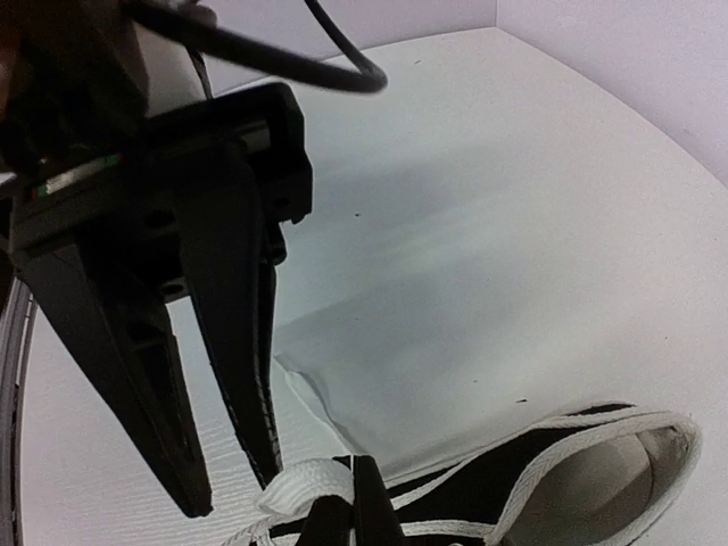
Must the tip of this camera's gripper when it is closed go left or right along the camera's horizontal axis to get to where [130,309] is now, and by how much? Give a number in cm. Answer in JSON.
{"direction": "left", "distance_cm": 6.3}

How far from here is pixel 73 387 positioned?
24.6cm

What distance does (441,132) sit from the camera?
365 millimetres

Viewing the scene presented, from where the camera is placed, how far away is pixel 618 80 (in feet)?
1.255

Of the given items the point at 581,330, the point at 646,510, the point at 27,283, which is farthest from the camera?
the point at 581,330

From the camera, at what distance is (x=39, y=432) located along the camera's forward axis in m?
0.224

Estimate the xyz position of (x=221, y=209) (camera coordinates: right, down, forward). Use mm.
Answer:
(-31, -14, 84)

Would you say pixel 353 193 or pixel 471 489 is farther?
pixel 353 193

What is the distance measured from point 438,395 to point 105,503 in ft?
0.751

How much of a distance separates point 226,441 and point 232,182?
0.599 ft

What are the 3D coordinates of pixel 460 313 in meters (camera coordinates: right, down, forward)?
(0.067, 0.025, 0.243)

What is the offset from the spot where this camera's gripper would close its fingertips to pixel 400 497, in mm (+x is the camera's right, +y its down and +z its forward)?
(19, 41, 50)

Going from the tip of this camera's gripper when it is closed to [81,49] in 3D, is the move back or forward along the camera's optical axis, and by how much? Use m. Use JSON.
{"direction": "back", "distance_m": 0.054}

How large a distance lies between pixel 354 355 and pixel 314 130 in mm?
262

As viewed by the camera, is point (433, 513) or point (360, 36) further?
point (360, 36)

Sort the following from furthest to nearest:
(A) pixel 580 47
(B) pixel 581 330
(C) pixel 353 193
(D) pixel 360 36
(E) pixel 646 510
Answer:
(D) pixel 360 36, (A) pixel 580 47, (C) pixel 353 193, (B) pixel 581 330, (E) pixel 646 510

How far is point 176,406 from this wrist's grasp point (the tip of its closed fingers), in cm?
5.5

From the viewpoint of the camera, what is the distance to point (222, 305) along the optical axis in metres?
0.084

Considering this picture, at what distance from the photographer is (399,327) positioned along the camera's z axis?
0.244 metres

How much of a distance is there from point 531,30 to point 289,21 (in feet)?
1.213

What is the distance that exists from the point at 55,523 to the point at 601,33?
74.5cm

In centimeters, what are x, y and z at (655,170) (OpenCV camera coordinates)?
(29.6, -10.2, 29.9)

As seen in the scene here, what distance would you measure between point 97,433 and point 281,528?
0.168 m

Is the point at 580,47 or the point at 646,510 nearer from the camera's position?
the point at 646,510

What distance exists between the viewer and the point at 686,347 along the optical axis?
197 mm

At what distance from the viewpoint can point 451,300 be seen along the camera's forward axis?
250mm

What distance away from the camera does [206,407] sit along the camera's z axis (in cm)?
22.7
